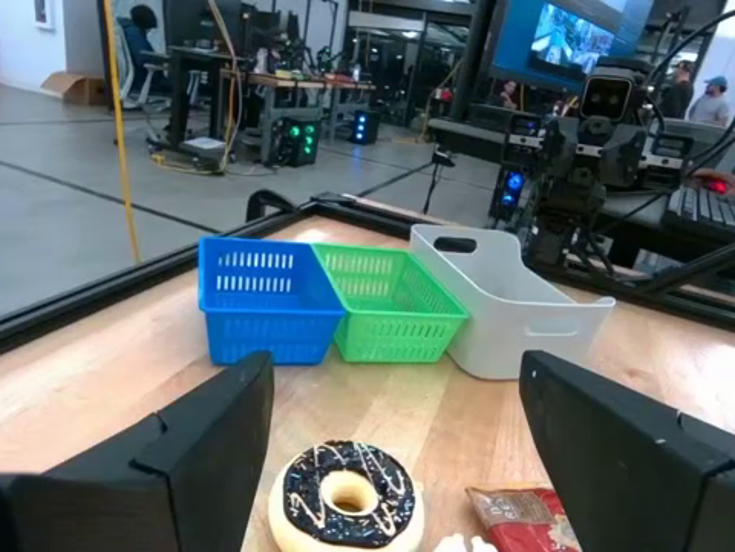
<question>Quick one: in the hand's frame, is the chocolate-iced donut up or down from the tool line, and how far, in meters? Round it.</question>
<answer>Down 0.14 m</answer>
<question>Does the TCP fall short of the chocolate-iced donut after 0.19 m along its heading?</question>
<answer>No</answer>
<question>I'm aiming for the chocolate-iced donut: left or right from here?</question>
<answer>Left</answer>
